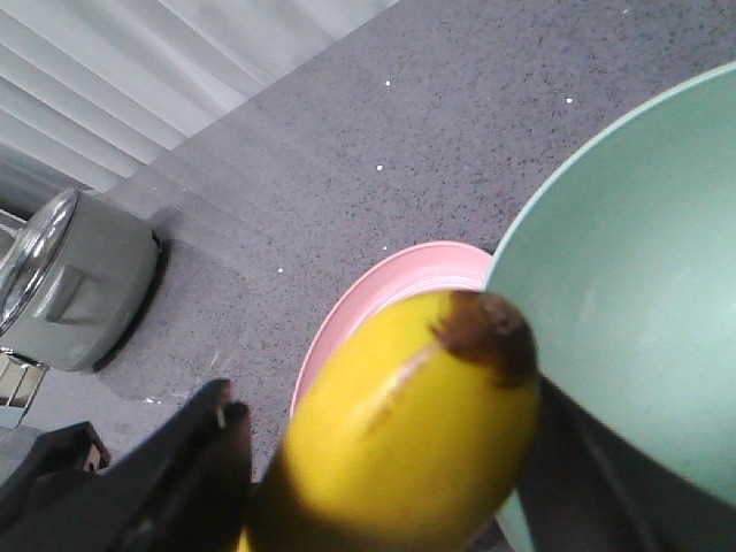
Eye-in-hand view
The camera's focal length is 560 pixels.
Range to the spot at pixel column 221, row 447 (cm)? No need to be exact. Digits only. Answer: 10
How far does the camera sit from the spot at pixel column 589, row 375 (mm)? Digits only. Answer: 251
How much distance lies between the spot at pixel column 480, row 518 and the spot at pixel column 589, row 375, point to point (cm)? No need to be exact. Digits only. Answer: 18
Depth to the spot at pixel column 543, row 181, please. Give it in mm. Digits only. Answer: 377
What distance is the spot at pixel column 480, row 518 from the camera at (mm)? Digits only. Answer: 89
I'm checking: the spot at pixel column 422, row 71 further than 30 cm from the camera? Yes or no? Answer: Yes.
